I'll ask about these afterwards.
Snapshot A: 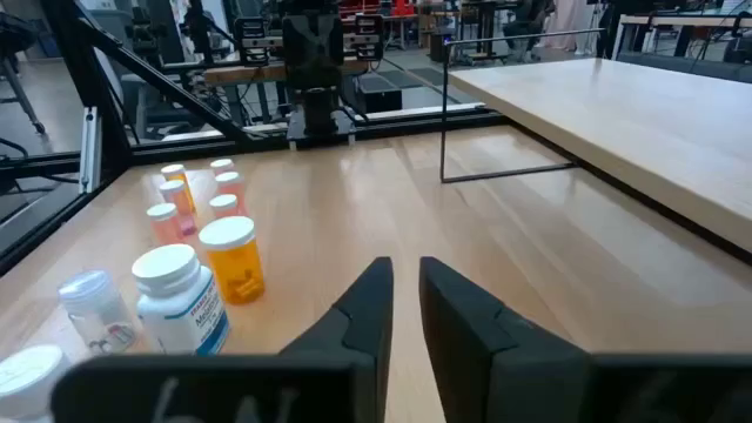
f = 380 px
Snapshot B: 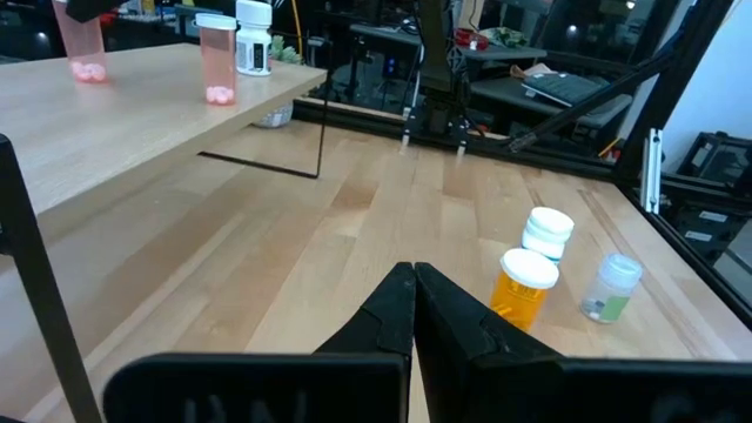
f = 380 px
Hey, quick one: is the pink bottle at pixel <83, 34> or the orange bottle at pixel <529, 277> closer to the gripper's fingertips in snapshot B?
orange bottle
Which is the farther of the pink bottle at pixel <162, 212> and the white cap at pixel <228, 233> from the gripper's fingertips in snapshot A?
pink bottle
